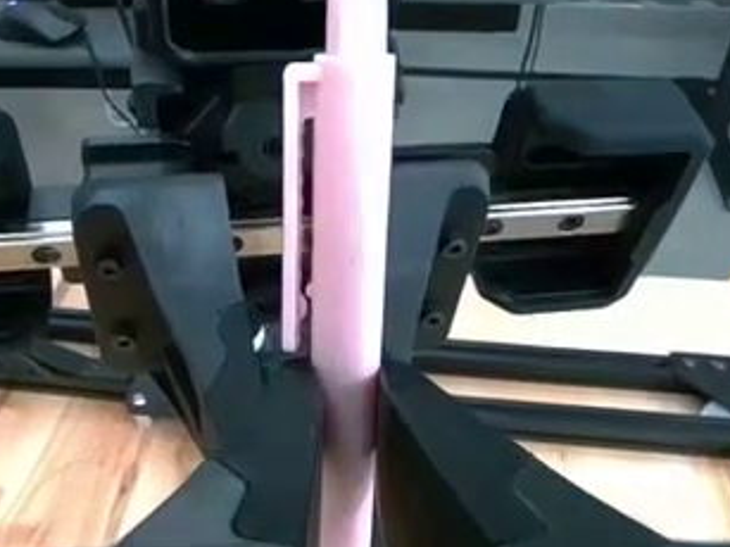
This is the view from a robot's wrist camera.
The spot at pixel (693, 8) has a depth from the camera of 340.4 centimeters.
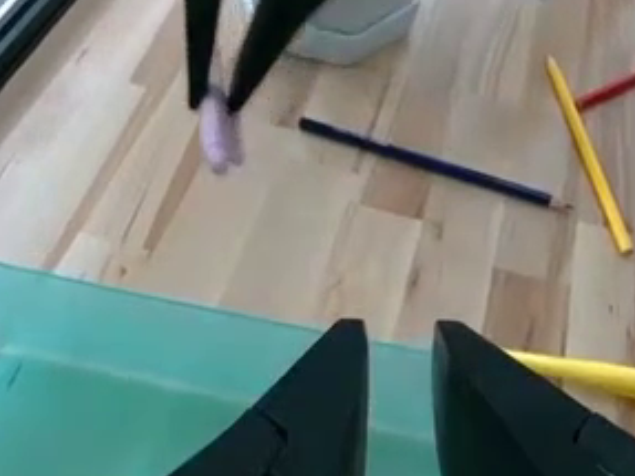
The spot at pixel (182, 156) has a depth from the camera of 43.0 centimeters.
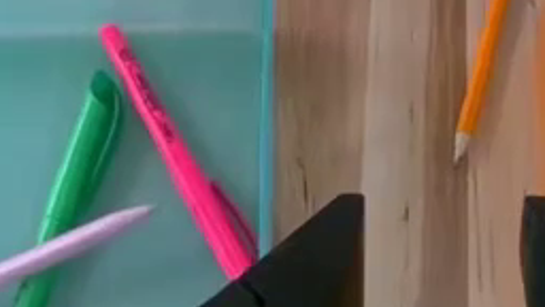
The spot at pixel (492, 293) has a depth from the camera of 26.1 centimeters.
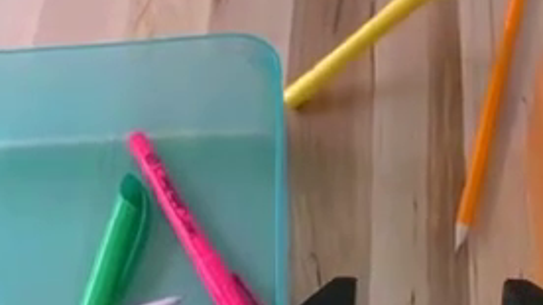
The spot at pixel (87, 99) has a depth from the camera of 31.4 centimeters.
